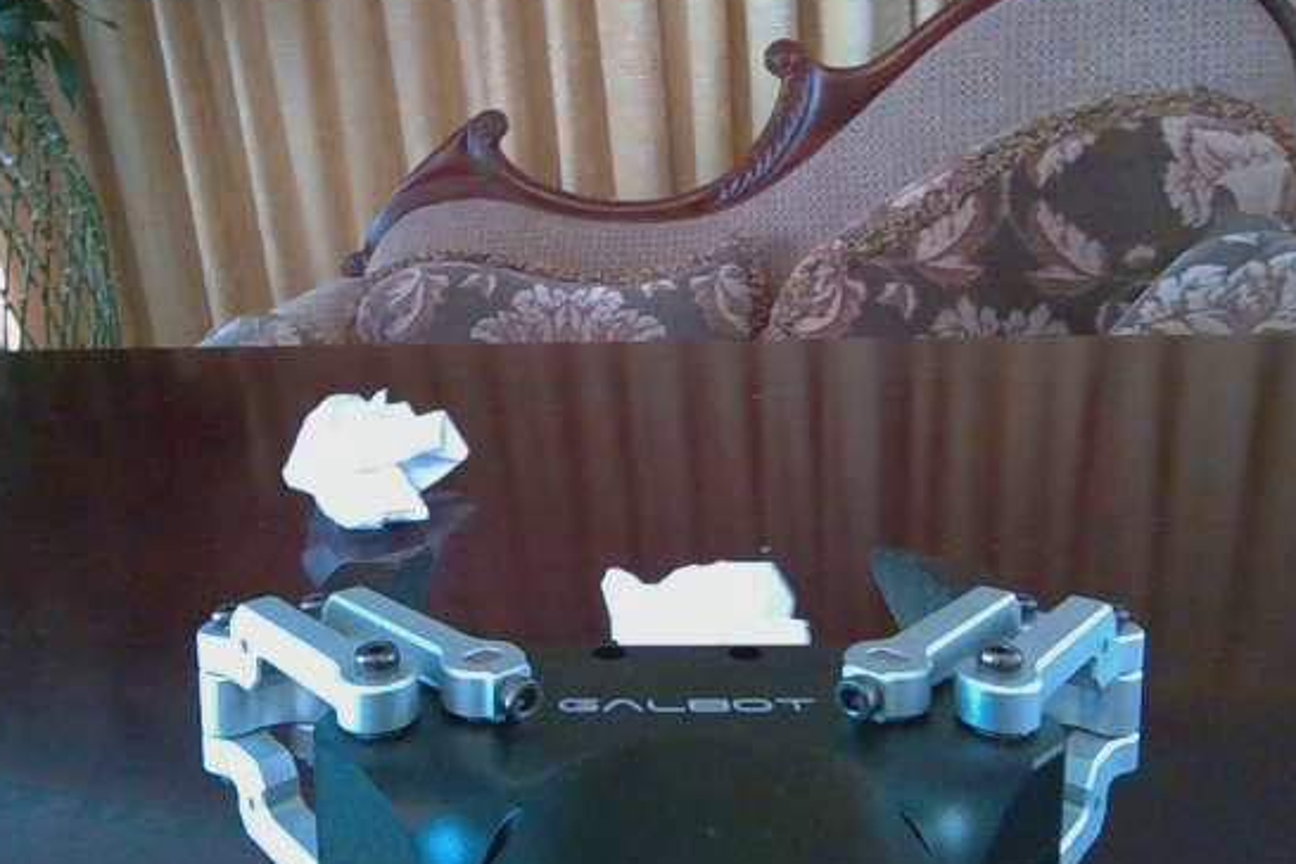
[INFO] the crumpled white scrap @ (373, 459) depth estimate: 36 centimetres.
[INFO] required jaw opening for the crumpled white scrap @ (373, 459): 5 centimetres.
